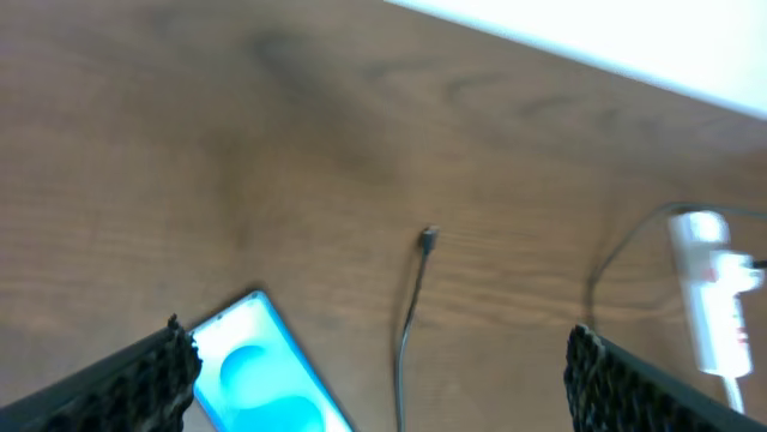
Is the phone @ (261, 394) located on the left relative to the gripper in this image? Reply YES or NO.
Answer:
YES.
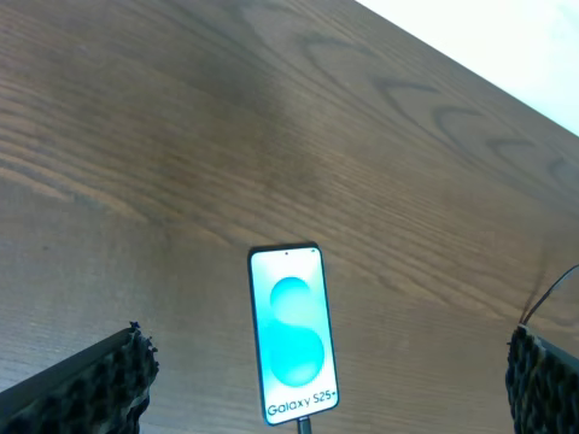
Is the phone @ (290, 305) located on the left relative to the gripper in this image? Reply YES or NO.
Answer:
YES.
